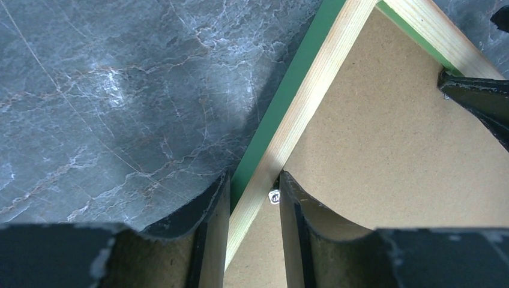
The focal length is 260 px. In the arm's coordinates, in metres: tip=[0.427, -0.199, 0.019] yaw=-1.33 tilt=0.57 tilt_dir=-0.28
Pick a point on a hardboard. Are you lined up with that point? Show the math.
Hardboard: pixel (398, 159)
Going straight down, the gripper lands at: (255, 177)
Error right in the image ≈ 0.106 m
Error up in the image ≈ -0.005 m (as if seen from straight overhead; perspective puts the point's pixel above the landing spot)
Image right, in the arm's axes = (cos(yaw), sin(yaw)) = (cos(-1.33), sin(-1.33)) = (0.238, -0.971)
Image up, in the arm's axes = (-sin(yaw), cos(yaw)) = (0.971, 0.238)
Move = error right · image right + error up · image up = 0.106 · (0.238, -0.971) + (-0.005) · (0.971, 0.238) = (0.020, -0.104) m
Target = tip + move = (0.427, -0.199) + (0.020, -0.104) = (0.447, -0.303) m
Length of the move = √(0.020² + (-0.104)²) = 0.106 m
Lined up (within 0.02 m)? 0.106 ≥ 0.02, so no
